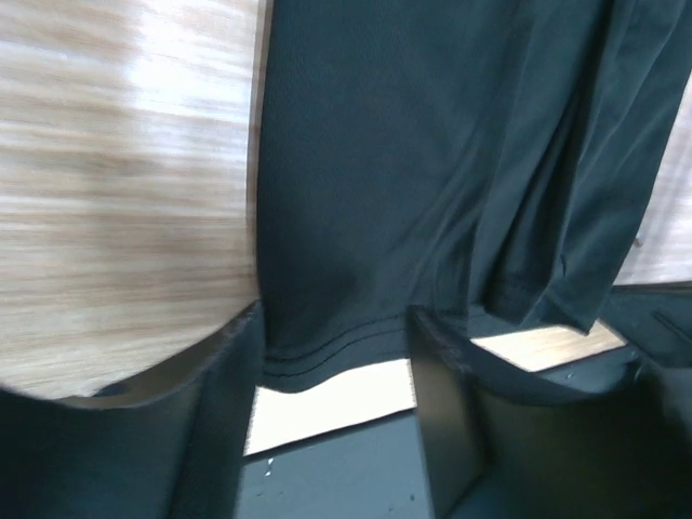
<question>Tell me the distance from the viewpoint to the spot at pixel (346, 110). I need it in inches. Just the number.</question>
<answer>5.5</answer>
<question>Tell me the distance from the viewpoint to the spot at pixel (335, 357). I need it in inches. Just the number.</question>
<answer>6.7</answer>
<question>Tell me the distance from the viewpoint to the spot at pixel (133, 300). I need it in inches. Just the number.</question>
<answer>5.0</answer>
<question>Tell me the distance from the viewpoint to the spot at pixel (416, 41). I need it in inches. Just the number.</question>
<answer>5.7</answer>
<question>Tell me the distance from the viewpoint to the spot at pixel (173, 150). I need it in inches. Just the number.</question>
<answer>4.7</answer>
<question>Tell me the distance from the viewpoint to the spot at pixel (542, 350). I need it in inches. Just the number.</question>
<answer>10.6</answer>
